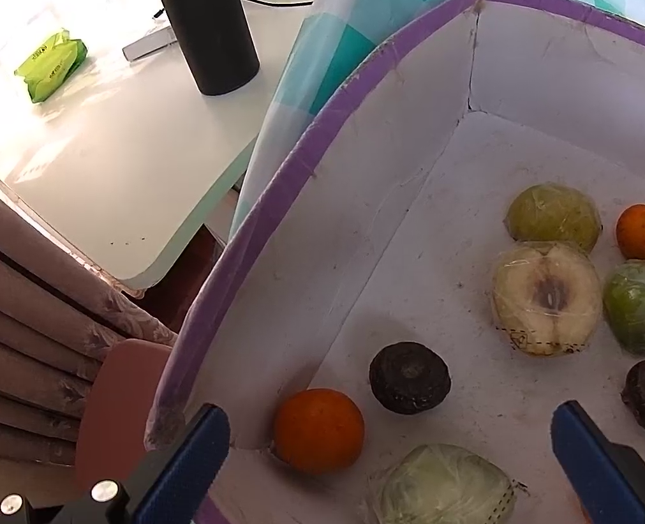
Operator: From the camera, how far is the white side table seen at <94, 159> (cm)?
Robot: 35.5
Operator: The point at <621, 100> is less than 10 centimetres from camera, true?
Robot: No.
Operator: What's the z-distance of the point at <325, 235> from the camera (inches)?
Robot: 7.1
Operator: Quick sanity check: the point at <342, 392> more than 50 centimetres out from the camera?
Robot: No.
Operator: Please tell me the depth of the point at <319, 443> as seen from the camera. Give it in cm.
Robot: 16.5
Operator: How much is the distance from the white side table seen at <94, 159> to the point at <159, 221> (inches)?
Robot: 6.3
